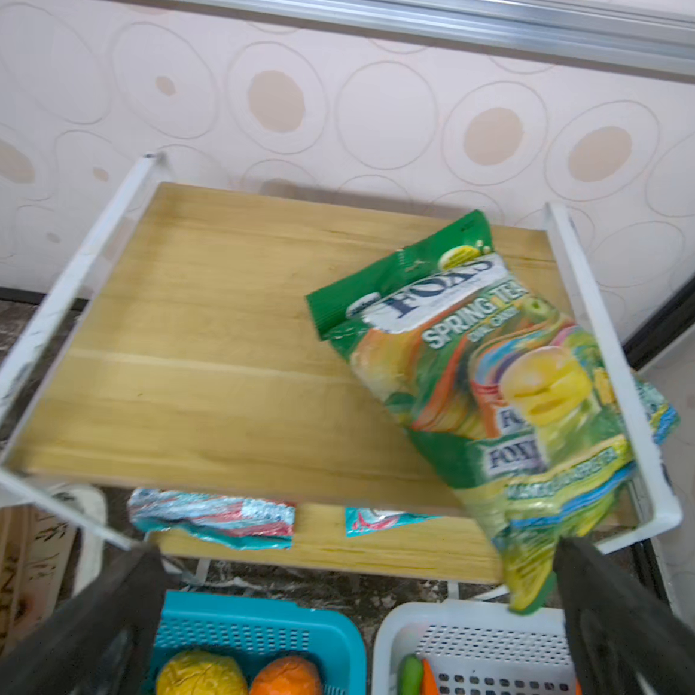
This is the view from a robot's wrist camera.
### Would panning the wrist camera slightly right bring the green packet @ column 478, row 364 nearer the image centre?
yes

### In the camera image, if the gripper moves a little to the left, is it moving away from or toward the yellow fruit @ column 203, row 671?
toward

### If things can only be pushed leftward in the camera's view, which of the yellow fruit @ column 203, row 671 or the green packet @ column 478, row 364 should be pushed to widen the gap between them?
the yellow fruit

### Someone ordered these by distance from the lens, farthest first: the green packet @ column 478, row 364, then the yellow fruit @ column 203, row 671. Is that wrong or correct?
wrong

### Which wording, closer to or farther from, turns 'the yellow fruit @ column 203, row 671 is ___ the lens than the green packet @ column 478, row 364' into an incorrect statement?
closer to

